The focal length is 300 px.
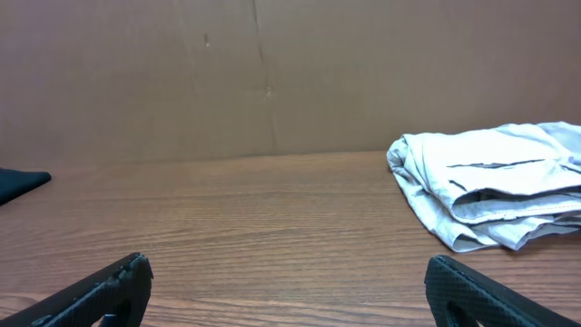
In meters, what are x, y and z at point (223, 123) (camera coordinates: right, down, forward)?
(-0.137, -0.082, 0.632)

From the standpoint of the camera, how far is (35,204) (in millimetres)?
557

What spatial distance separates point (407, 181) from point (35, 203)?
68.4 cm

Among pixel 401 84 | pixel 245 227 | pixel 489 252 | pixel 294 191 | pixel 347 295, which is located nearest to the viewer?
pixel 347 295

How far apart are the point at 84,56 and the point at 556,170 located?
80.9cm

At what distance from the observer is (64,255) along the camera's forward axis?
40.9 centimetres

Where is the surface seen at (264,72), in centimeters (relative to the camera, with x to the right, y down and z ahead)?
(-4.6, -17.6, 57.6)

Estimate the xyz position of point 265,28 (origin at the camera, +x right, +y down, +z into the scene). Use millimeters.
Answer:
(-41, -245, 540)

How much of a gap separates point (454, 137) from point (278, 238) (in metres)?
0.36

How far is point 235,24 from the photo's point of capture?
53.9 cm

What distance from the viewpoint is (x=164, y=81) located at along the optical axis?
1.962 ft

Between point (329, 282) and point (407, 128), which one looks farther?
point (407, 128)

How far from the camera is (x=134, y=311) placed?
86mm

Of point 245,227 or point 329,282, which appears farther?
point 245,227

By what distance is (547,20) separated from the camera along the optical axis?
1.667 feet

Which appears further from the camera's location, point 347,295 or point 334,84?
point 334,84

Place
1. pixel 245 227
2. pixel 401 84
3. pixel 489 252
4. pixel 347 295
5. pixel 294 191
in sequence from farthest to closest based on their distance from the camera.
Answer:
pixel 401 84, pixel 294 191, pixel 245 227, pixel 489 252, pixel 347 295

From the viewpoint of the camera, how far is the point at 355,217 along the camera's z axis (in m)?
0.42

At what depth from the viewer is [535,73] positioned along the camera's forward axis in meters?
0.55

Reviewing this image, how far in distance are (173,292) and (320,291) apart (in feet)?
0.54

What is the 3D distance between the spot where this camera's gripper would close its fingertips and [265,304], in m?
0.24

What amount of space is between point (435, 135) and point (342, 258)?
0.30m

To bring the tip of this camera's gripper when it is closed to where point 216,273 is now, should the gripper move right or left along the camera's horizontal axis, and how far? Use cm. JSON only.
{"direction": "left", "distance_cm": 8.5}

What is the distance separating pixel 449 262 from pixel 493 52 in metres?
0.61

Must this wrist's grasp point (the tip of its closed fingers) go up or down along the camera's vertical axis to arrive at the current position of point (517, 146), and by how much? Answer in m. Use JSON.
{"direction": "up", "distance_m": 0.059}

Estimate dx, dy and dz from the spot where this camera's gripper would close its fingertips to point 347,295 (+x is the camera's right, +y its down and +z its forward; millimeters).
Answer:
(61, 103, 208)

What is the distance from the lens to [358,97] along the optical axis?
58.6 cm
